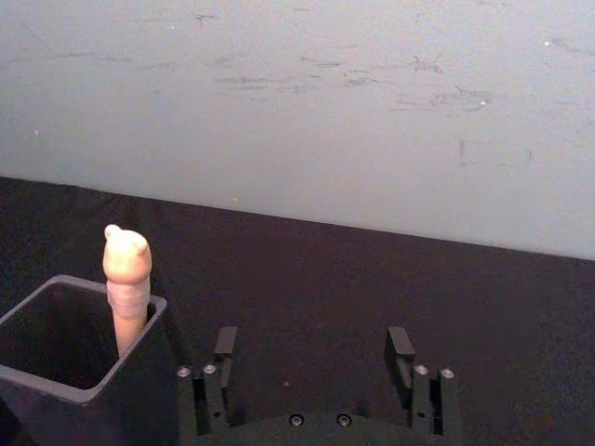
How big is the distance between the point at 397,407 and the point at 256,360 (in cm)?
11.2

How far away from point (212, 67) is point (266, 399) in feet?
1.080

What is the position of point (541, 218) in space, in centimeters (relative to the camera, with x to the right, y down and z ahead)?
(26.6, -0.5, 39.2)

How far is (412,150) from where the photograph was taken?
387mm

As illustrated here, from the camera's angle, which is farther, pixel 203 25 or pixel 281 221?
pixel 281 221

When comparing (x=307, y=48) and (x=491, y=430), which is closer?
(x=491, y=430)

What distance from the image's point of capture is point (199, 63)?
1.289ft

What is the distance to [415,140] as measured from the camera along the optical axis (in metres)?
0.381

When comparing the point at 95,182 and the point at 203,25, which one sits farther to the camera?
the point at 95,182

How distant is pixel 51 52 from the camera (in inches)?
16.92

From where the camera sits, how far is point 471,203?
402mm

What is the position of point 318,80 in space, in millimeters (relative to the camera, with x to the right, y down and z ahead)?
(24, -146, 372)

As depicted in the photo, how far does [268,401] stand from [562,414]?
208mm

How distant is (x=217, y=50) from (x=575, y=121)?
1.165 feet

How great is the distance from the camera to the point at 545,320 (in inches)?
12.81

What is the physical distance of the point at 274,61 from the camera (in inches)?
14.68

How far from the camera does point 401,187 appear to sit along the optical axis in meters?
0.412

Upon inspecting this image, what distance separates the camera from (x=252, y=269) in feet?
1.255

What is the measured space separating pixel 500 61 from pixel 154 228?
0.400 metres

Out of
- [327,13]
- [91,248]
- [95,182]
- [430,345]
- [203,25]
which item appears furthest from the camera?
[95,182]

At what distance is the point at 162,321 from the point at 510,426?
0.800ft

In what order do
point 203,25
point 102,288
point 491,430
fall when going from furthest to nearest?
point 203,25, point 491,430, point 102,288

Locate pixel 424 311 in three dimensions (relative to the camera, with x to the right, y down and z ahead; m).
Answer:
(0.118, 0.081, 0.334)
